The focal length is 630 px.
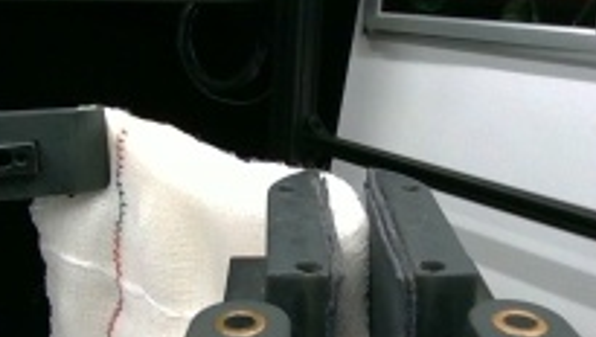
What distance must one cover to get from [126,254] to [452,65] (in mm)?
1365

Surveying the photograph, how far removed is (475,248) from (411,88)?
41.2cm

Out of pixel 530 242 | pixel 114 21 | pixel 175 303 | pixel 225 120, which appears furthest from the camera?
pixel 225 120

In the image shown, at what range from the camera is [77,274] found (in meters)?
0.180

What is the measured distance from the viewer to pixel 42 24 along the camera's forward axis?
117.6 centimetres

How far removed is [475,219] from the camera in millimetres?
1494

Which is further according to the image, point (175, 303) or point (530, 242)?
point (530, 242)

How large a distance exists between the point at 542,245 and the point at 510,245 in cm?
7.6

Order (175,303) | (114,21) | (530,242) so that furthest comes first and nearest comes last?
1. (530,242)
2. (114,21)
3. (175,303)

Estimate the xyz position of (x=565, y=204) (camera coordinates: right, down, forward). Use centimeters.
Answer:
(43.4, 6.0, 102.9)

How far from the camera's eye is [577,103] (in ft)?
4.166

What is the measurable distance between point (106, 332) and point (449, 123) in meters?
1.369

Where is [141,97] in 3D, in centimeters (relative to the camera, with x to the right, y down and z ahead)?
(-33.9, -15.3, 136.3)

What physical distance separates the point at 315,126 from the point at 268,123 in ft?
0.700

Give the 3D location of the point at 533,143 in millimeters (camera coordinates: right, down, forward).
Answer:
(498, -51, 1345)

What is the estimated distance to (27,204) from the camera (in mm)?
1369

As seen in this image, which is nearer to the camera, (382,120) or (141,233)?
(141,233)

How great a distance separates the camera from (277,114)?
143.1cm

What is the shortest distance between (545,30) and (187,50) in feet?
2.442

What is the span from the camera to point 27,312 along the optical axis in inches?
56.76

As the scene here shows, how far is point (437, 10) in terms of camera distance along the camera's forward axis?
144.0cm

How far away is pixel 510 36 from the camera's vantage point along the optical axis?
52.26 inches

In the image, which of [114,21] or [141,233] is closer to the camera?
[141,233]
